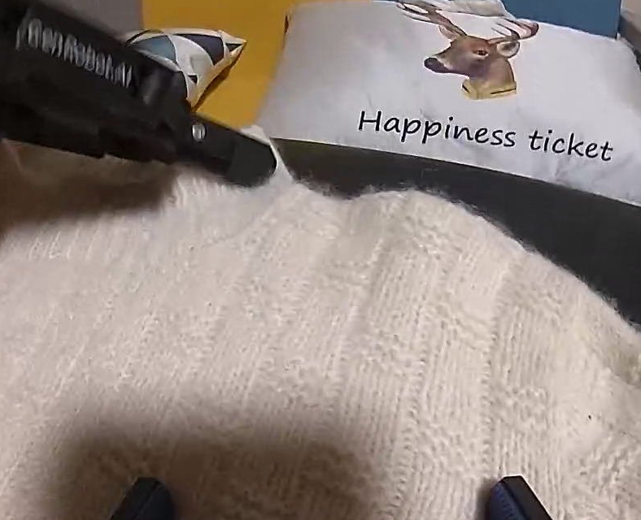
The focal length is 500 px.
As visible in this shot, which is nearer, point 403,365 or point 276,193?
point 403,365

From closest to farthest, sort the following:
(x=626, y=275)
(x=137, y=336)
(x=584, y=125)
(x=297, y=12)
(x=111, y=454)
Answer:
(x=111, y=454) → (x=137, y=336) → (x=626, y=275) → (x=584, y=125) → (x=297, y=12)

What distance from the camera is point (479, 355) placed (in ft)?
0.45

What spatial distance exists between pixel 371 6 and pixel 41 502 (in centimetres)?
67.7

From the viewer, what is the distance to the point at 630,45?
59.5 cm

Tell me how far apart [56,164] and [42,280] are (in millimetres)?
67

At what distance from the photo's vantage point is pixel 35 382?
0.442ft

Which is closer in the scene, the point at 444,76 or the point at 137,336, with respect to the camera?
the point at 137,336

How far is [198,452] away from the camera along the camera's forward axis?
118 millimetres

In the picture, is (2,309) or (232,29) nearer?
(2,309)

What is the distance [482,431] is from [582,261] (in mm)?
111

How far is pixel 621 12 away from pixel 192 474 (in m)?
0.89

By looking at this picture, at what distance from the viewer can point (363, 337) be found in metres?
0.14

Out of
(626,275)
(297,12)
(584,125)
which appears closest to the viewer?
(626,275)

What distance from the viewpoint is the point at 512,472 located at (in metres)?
0.11

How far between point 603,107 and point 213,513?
594 mm

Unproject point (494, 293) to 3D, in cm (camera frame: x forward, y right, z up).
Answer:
(14.9, 5.4, -0.9)

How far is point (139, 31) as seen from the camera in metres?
0.71

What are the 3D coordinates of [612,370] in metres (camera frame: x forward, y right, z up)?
(0.129, 0.089, -0.030)

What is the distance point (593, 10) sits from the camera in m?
0.63

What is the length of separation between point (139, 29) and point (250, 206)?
30.61 inches

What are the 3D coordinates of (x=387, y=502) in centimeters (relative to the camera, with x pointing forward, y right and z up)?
(10.7, 1.6, -5.7)

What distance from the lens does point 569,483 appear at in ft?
0.35
